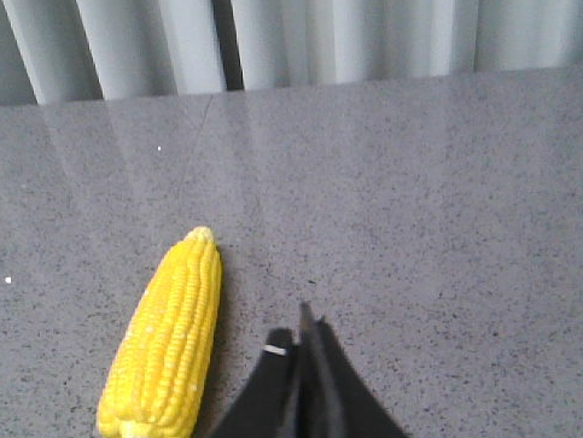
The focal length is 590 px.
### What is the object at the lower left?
It is an ear of corn, possibly a toy one.

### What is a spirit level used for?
A spirit level is used to check whether a surface is perfectly horizontal or vertical.

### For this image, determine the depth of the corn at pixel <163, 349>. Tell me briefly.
Depth: 32.2 cm.

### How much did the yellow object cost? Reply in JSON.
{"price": null, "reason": "The photo doesn't show what it cost."}

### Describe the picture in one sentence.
A yellow ear of corn, which looks like a toy, lies on a speckled grey surface with a pale, ridged backdrop behind it and a dark, blurry gripper at the bottom edge.

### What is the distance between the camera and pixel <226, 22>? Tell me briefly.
About 69.9 cm from the camera.

